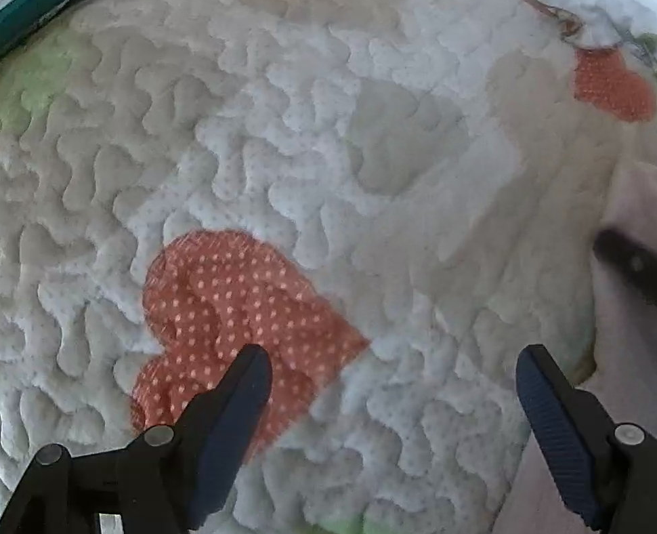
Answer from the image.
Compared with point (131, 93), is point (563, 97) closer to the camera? no
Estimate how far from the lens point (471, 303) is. 17.4cm from the camera.
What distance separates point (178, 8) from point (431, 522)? It's about 27.4cm.
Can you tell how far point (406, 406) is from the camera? The camera is 15.5cm from point (406, 406).
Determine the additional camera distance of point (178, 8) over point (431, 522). Around 4.5cm deeper.
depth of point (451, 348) Estimated at 16.6cm.
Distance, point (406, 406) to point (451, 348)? It comes to 3.2cm.
